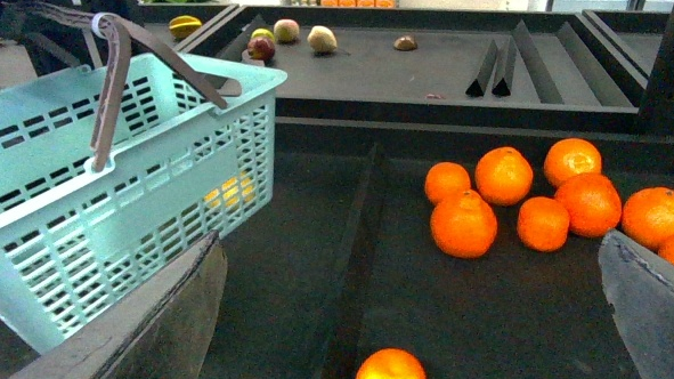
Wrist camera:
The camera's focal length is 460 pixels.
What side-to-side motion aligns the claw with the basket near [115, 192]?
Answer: 23.3 cm to the left, more or less.
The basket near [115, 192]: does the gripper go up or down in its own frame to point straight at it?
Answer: It's down.
